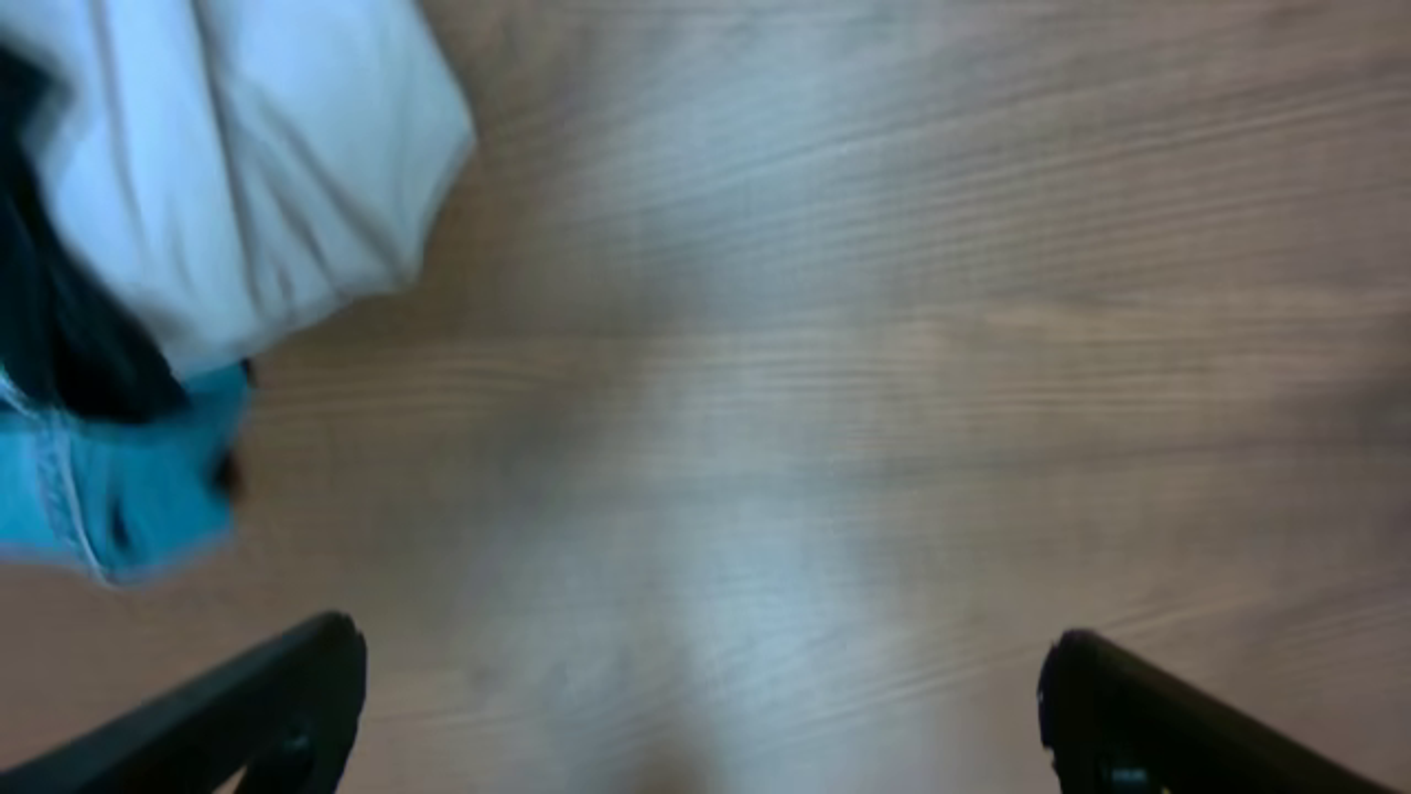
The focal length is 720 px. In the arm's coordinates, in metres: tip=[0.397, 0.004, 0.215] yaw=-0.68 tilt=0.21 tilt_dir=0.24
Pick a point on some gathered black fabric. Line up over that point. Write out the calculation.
Gathered black fabric: at (80, 356)
Spot straight below the gripper: (638, 329)
Offset right in the image ~ -0.167 m
Offset up in the image ~ 0.010 m, after correcting for the viewing angle (in raw pixels, the point is below the landing spot)
Image right, in the arm's axes = (cos(yaw), sin(yaw)) = (cos(-0.68), sin(-0.68)) = (0.778, -0.629)
Image up, in the arm's axes = (-sin(yaw), cos(yaw)) = (0.629, 0.778)
Move = offset right * image right + offset up * image up = -0.167 * (0.778, -0.629) + 0.010 * (0.629, 0.778) = (-0.124, 0.113) m
Goal = tip + move = (0.397, 0.004) + (-0.124, 0.113) = (0.273, 0.117) m
Length of the move = sqrt((-0.124)**2 + 0.113**2) = 0.168 m
Lined up to begin with (within 0.02 m)? 0.168 >= 0.02, so no
